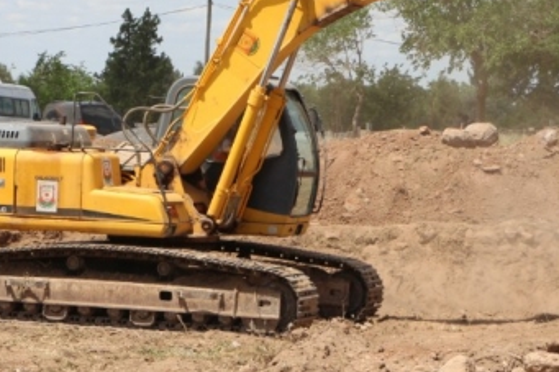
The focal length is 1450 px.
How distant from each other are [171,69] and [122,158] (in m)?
36.3

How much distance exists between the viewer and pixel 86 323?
1271cm

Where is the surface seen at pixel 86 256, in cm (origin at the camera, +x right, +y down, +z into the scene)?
(-168, 61, 1278)

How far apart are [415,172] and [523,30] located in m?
18.7

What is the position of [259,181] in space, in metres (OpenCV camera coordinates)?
(-0.17, -0.04, 12.61)

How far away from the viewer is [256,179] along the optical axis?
41.4ft

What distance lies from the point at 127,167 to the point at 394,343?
316 centimetres

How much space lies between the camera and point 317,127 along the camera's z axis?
42.3ft

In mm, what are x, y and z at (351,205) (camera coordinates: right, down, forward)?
(1060, 289, 21292)

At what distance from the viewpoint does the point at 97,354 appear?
35.4 feet

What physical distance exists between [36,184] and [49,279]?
84 centimetres

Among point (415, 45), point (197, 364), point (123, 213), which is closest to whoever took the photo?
point (197, 364)

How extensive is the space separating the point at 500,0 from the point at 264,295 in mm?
29720

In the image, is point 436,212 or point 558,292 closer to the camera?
point 558,292

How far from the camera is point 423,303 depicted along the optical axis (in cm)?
1457

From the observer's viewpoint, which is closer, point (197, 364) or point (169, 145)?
point (197, 364)

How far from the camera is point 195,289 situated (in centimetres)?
1213

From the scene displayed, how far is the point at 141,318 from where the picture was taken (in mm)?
12452

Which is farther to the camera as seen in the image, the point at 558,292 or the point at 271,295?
the point at 558,292

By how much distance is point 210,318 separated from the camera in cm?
1229

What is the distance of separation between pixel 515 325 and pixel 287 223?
2156 mm

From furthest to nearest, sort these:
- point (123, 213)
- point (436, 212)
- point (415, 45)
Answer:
point (415, 45), point (436, 212), point (123, 213)

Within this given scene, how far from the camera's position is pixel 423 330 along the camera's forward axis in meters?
12.3
